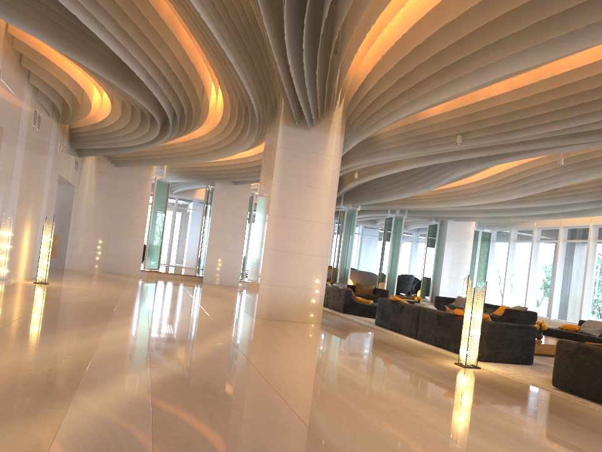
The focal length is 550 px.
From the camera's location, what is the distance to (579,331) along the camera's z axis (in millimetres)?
11724

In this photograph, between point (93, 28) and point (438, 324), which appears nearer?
point (93, 28)

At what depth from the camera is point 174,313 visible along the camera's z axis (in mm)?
9122

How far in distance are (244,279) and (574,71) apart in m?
14.4

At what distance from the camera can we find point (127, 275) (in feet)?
59.3

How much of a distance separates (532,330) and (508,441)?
14.5 ft

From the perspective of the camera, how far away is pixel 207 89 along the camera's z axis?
33.4 ft

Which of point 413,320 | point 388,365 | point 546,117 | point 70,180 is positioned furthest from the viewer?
point 70,180

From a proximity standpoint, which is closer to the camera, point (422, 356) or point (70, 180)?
point (422, 356)

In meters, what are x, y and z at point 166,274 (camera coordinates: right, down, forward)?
(-4.61, 1.67, 19.10)

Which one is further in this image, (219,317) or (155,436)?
(219,317)

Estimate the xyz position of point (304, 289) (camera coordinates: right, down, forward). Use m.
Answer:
(0.06, 1.18, 10.13)

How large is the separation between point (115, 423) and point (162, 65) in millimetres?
6399

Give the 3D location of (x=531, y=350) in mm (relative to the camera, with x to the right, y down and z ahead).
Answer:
(3336, 1794, 7792)

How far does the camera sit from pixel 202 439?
123 inches

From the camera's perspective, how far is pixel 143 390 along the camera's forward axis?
407cm

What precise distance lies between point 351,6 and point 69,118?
8.66 m

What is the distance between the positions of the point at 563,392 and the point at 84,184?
16370mm

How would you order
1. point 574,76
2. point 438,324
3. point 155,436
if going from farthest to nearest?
1. point 438,324
2. point 574,76
3. point 155,436

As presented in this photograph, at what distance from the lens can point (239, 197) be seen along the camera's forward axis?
1954 centimetres

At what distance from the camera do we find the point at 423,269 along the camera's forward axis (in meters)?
22.7

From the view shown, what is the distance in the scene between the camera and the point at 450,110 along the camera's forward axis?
9.25 meters

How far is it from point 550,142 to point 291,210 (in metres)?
4.56
